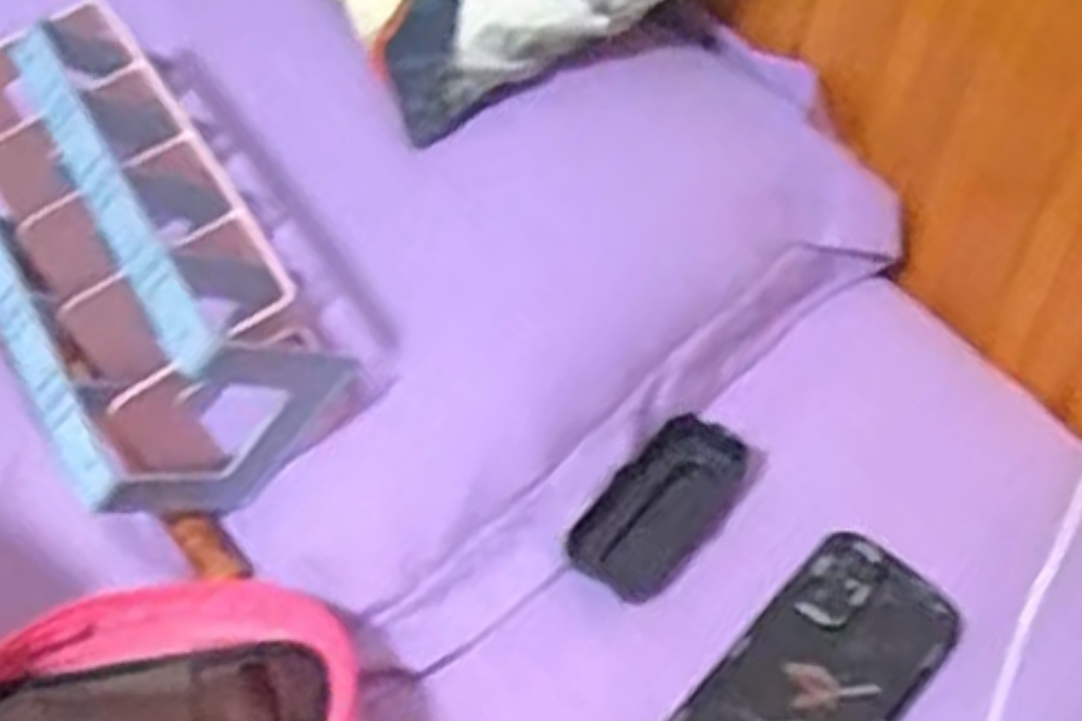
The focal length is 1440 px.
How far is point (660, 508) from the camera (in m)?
0.773
